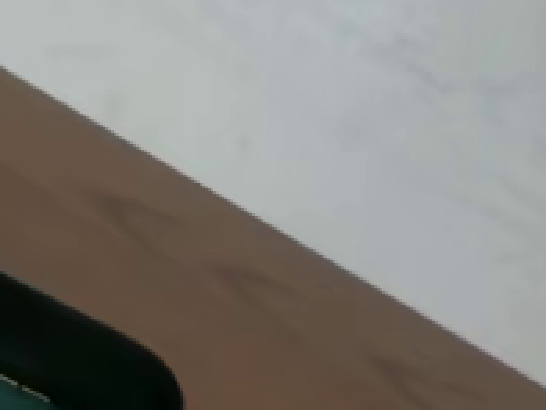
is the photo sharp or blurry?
pretty blurry

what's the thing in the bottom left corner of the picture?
a black object with a rounded corner

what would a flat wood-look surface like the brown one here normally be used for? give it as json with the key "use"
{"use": "putting things on or walking on, as a tabletop or floor"}

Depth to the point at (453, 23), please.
22.4 inches

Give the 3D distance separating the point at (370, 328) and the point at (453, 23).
7.7 inches

